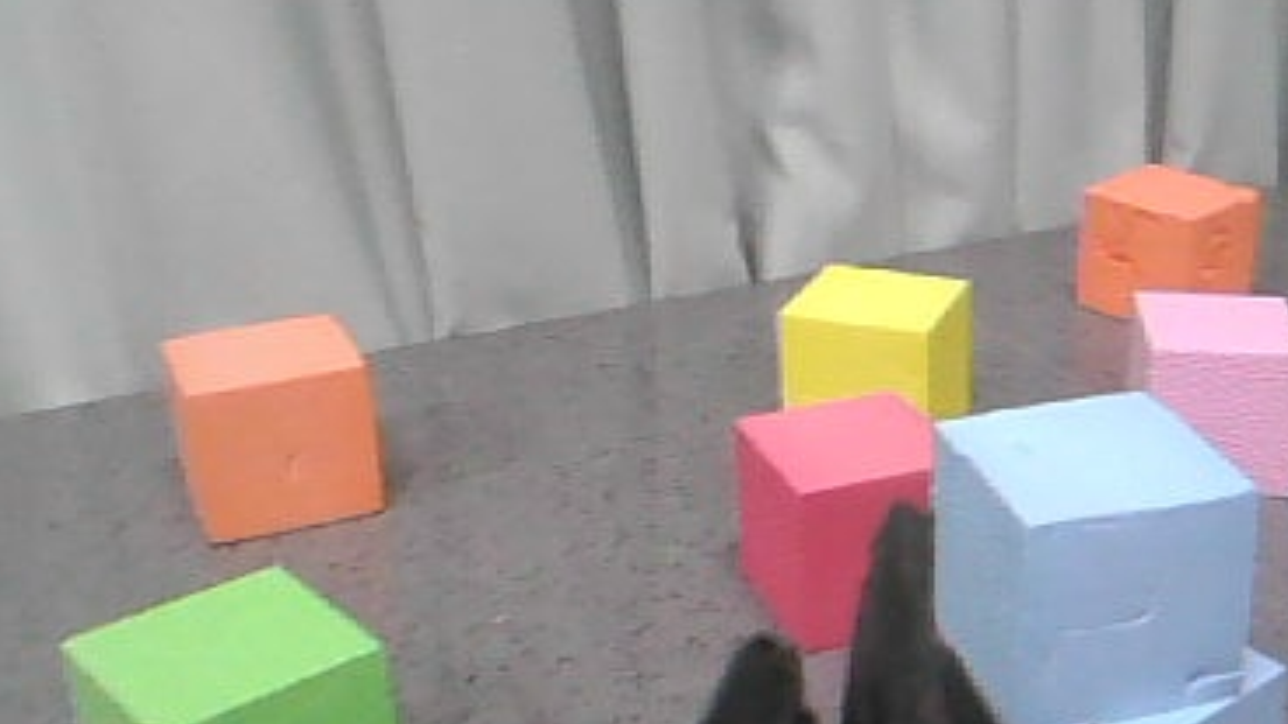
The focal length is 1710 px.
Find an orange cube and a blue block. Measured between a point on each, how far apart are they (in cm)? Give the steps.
Orange cube: pixel (274, 403), depth ≈ 61.2 cm
Blue block: pixel (1097, 526), depth ≈ 39.5 cm
Offset across the image ≈ 26.4 cm
Depth offset = 61.2 - 39.5 = 21.7 cm
Straight-line distance = √(offset across the image² + depth offset²) = √(26.4² + 21.7²) = 34.2 cm
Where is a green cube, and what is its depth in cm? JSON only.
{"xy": [236, 708], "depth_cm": 42.3}
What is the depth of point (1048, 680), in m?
0.408
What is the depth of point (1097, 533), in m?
0.396
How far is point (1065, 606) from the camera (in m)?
0.401
